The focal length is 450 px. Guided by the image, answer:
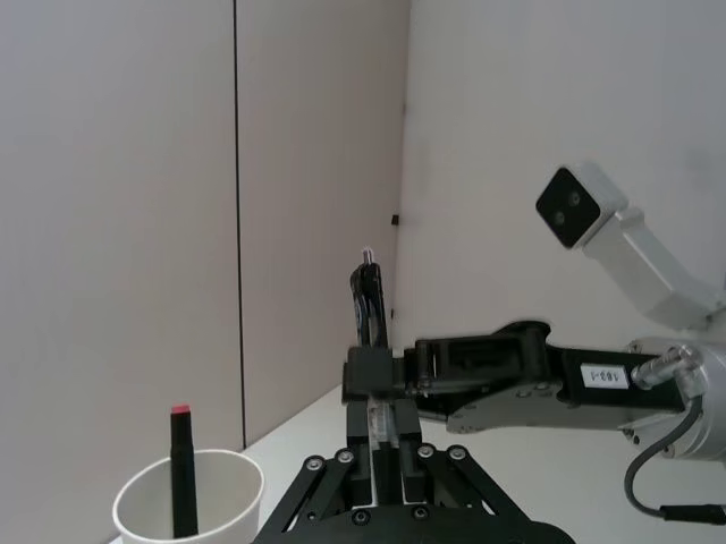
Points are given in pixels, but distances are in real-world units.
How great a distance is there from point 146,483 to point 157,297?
0.537 feet

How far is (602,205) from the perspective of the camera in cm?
26.0

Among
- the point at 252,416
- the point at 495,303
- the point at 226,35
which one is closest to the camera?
the point at 226,35

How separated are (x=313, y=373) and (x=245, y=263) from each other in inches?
8.61

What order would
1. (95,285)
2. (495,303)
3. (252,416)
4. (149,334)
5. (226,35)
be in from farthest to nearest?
(495,303) > (252,416) > (226,35) > (149,334) > (95,285)

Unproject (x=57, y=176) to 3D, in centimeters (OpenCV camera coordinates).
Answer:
(-21.7, -6.3, 31.3)

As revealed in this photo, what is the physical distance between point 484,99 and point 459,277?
293mm

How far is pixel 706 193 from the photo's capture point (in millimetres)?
598

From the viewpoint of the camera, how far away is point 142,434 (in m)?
0.392

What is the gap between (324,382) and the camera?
2.174 feet

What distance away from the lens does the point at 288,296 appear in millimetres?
563

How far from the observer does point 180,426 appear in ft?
0.985

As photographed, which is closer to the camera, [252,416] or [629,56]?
[252,416]

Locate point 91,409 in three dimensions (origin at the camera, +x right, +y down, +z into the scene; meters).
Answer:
(-0.216, 0.114, 0.350)

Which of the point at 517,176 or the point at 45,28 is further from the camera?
the point at 517,176

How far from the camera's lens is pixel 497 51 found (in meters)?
0.692

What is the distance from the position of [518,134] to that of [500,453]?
46.7cm

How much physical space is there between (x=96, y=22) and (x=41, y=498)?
0.350 metres

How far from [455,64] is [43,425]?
71.0 centimetres

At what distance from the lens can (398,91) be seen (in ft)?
2.571

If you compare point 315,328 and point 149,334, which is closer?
point 149,334

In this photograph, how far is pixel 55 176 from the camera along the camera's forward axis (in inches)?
12.29

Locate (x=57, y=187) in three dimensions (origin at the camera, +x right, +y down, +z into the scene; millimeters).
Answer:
(-218, -55, 314)
